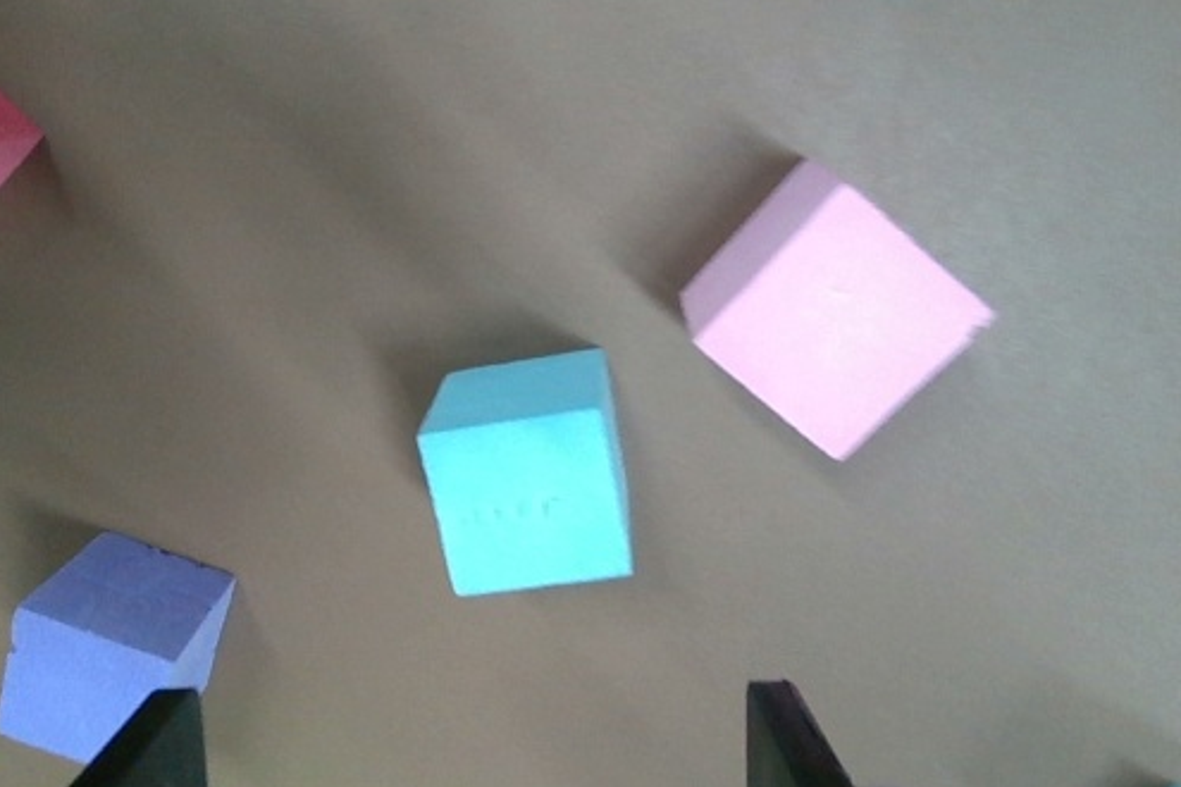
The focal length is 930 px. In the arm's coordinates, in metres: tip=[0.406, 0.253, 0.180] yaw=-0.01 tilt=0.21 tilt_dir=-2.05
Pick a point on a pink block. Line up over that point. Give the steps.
Pink block: pixel (821, 306)
Where the gripper would land: (537, 431)
Error right in the picture ≈ 0.083 m
Error up in the picture ≈ 0.040 m
Picture right, in the arm's axes = (cos(yaw), sin(yaw)) = (cos(-0.01), sin(-0.01)) = (1.000, -0.010)
Picture up, in the arm's axes = (-sin(yaw), cos(yaw)) = (0.010, 1.000)
Move = error right × picture right + error up × picture up = 0.083 × (1.000, -0.010) + 0.040 × (0.010, 1.000) = (0.083, 0.039) m
Target = tip + move = (0.406, 0.253) + (0.083, 0.039) = (0.489, 0.292) m
Distance to move = √(0.083² + 0.039²) = 0.092 m
Already lined up (within 0.02 m)? 0.092 ≥ 0.02, so no
